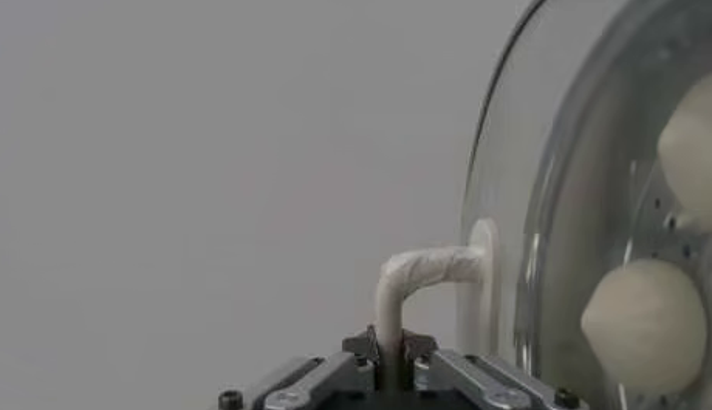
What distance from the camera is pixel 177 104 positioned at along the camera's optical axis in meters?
0.57

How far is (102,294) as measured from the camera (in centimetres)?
52.2

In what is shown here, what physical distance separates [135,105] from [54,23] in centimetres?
14.0

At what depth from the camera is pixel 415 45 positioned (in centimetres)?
61.5

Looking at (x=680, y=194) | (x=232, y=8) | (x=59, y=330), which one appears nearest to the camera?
(x=680, y=194)

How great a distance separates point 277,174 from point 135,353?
0.24 m

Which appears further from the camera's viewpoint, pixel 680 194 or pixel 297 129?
pixel 297 129

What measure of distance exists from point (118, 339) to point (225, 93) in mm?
288

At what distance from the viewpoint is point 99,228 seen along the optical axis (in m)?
0.54

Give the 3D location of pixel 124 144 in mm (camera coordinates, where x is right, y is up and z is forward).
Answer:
(-253, 65, 558)

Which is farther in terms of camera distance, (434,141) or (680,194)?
(434,141)

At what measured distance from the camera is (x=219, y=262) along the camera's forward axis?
0.54 m

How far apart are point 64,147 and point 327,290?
1.069 ft

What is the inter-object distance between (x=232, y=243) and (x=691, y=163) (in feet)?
1.39

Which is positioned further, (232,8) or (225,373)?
(232,8)

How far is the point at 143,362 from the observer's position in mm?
510

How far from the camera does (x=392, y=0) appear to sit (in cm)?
62.7

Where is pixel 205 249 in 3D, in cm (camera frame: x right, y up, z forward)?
(-16.0, -4.8, 53.8)

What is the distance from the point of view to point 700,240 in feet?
0.90

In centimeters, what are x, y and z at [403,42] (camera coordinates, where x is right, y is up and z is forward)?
(5.6, 19.2, 61.6)

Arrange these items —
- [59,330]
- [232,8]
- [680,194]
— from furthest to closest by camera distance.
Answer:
1. [232,8]
2. [59,330]
3. [680,194]

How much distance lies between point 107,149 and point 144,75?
94 mm

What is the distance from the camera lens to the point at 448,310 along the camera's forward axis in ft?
1.82
